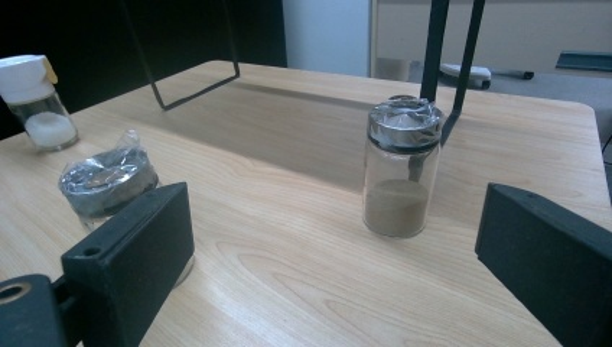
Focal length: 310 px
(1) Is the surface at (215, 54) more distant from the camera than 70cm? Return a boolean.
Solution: True
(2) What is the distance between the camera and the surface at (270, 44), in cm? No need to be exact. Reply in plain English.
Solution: The depth of the surface at (270, 44) is 177cm.
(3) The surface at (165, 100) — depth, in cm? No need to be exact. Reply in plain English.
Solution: The depth of the surface at (165, 100) is 73cm.
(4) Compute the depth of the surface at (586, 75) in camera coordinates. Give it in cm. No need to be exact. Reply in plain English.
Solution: From the lens, the surface at (586, 75) is about 128cm away.
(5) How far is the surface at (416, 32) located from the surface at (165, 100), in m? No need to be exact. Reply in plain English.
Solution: A straight line from the surface at (416, 32) to the surface at (165, 100) would be 1.34m long.
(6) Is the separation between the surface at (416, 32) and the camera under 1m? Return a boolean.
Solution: False
